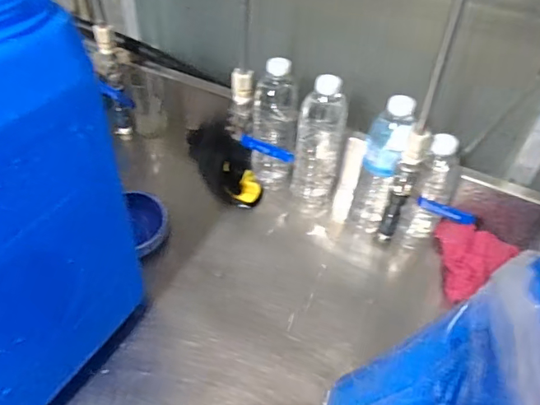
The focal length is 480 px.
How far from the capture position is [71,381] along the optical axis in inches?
21.82

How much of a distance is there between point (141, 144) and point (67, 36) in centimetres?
50.2

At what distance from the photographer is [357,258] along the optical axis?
79.1 centimetres

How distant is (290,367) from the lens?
1.919 ft

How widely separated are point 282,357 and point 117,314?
20.7 cm

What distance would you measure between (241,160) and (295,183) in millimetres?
93

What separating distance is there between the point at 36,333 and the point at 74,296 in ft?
0.162

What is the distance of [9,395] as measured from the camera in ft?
1.438

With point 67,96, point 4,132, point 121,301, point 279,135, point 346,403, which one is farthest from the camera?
point 279,135

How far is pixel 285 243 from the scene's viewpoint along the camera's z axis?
0.786m

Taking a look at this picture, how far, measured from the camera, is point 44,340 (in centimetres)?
45.0

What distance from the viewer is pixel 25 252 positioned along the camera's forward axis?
391 millimetres

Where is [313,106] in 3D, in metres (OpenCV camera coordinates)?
(0.059, -0.131, 0.667)

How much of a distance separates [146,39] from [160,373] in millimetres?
619

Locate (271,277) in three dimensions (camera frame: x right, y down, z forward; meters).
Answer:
(0.002, 0.119, 0.766)

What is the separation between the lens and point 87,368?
1.862ft

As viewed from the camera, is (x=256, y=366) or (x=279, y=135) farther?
(x=279, y=135)

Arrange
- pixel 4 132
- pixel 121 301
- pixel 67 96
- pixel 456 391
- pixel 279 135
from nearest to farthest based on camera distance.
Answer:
pixel 456 391 < pixel 4 132 < pixel 67 96 < pixel 121 301 < pixel 279 135

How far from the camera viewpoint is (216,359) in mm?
602

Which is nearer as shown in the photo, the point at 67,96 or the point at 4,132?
the point at 4,132

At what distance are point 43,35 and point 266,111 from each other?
1.352ft

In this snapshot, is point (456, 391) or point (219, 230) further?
point (219, 230)

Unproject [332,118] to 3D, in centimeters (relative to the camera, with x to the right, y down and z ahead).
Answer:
(8.8, -11.8, 68.8)
